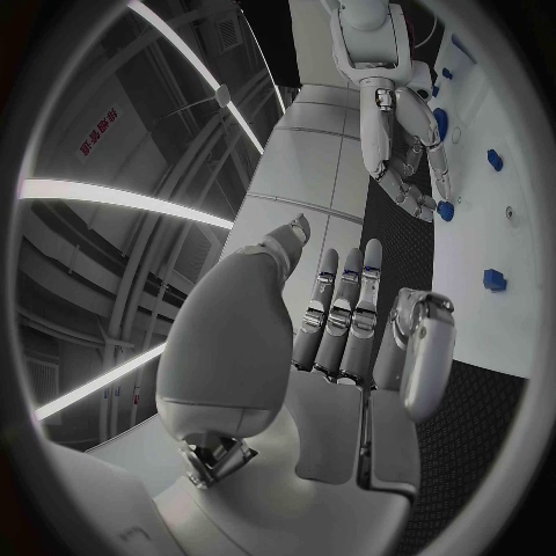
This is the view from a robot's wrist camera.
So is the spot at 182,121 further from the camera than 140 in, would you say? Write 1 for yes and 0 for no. 0
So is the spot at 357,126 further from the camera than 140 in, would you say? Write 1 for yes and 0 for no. 0
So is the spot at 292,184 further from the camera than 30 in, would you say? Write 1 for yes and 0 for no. 1
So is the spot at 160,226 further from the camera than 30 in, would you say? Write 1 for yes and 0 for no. 1
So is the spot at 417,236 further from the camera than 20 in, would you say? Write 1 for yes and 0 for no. 0
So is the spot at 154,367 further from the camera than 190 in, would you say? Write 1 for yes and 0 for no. 0
